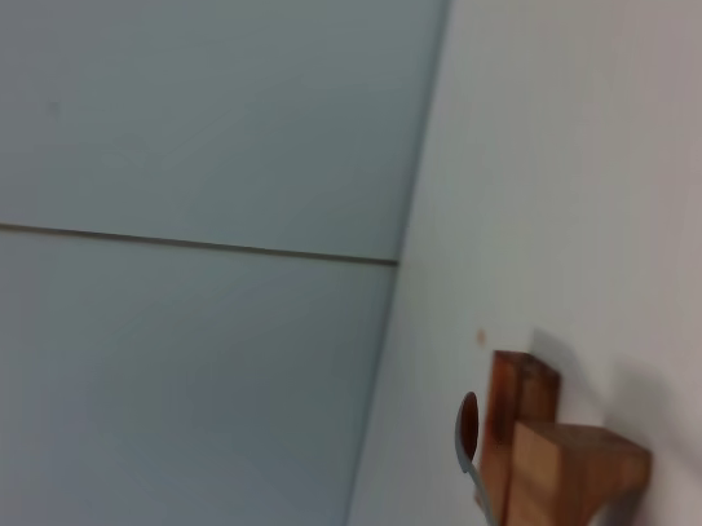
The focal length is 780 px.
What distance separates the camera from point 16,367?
49.4cm

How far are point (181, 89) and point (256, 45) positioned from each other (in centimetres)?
5.2

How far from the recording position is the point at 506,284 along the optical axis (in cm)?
35.3

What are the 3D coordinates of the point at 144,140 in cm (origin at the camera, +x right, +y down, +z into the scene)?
(-12.5, -7.4, 47.2)

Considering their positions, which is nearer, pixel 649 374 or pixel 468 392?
pixel 649 374

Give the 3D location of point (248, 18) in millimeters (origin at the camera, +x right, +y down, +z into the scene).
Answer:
(-61, -145, 463)

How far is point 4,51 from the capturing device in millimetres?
443

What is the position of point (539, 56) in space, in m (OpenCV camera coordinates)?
(0.082, -0.090, 0.344)

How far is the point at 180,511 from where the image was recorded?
554mm

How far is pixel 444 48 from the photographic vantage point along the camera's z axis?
48.6 centimetres

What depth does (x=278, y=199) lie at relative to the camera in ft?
1.637

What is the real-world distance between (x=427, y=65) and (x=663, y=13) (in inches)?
9.84

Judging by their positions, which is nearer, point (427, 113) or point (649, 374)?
point (649, 374)

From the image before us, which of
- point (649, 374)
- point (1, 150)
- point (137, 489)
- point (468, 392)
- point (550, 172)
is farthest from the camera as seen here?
point (137, 489)

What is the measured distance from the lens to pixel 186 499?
0.552 m

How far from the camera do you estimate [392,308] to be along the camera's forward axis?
53.6 cm

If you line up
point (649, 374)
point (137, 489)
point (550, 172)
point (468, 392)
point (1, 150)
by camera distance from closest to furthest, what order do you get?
point (649, 374) < point (550, 172) < point (468, 392) < point (1, 150) < point (137, 489)

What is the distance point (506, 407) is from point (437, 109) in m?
0.244

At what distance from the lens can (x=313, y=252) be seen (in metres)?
0.515

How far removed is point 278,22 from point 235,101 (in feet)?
0.175

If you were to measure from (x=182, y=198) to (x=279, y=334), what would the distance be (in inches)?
4.38

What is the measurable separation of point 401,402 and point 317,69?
0.214m

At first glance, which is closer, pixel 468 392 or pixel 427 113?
pixel 468 392
